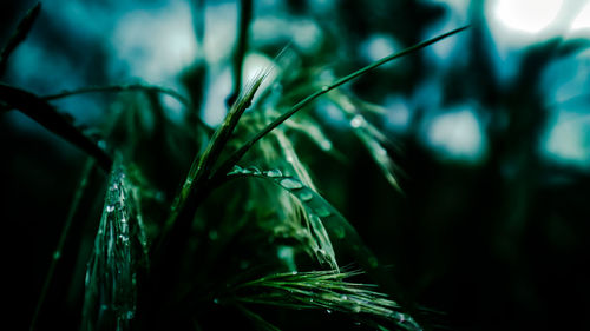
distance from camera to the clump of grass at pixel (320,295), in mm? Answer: 145 millimetres from the camera.
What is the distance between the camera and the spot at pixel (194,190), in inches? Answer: Estimated at 5.8 inches.
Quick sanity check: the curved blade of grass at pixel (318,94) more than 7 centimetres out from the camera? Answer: Yes
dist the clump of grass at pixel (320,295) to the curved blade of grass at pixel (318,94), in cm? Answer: Straight line: 7.0 centimetres.
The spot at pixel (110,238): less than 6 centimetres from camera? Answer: No
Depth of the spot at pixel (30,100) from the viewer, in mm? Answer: Looks like 141 millimetres.
